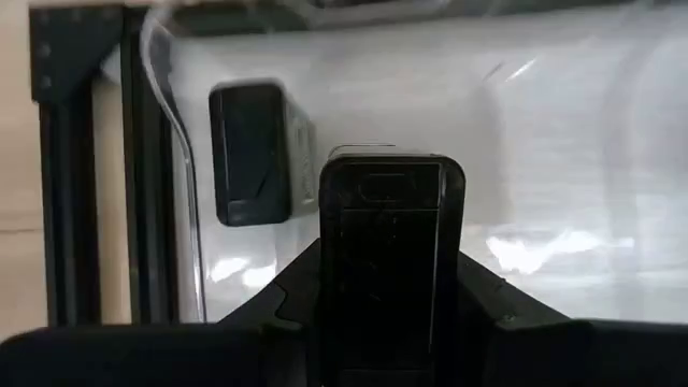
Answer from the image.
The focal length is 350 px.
From where the picture was taken, the black boxy spice tin at x=392, y=253 is about 76 millimetres away.
The distance between the camera and the spot at x=269, y=163 comes out to 141 millimetres.
Measured from the camera, the spot at x=25, y=151 is 242 millimetres away.
The black boxy spice tin at x=392, y=253 and the spot at x=73, y=239 sit about 246 millimetres from each other.
The spot at x=73, y=239 has a depth from the camera of 230 millimetres.
The distance from the camera to the spot at x=257, y=258 is 233 millimetres.
Measured in 3D, the distance from the spot at x=269, y=163 to the spot at x=257, y=258 is 111 millimetres.
The distance between the lens and the spot at x=355, y=65 is 226 millimetres.
